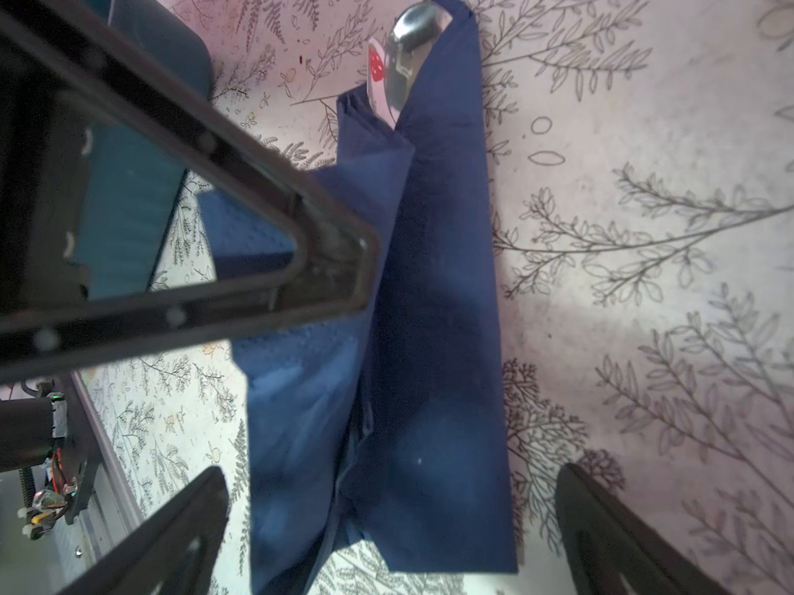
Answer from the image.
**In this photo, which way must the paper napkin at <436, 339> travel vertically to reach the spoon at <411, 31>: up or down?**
up

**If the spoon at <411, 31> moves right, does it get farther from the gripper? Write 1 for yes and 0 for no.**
1

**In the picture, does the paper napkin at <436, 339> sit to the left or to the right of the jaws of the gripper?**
right

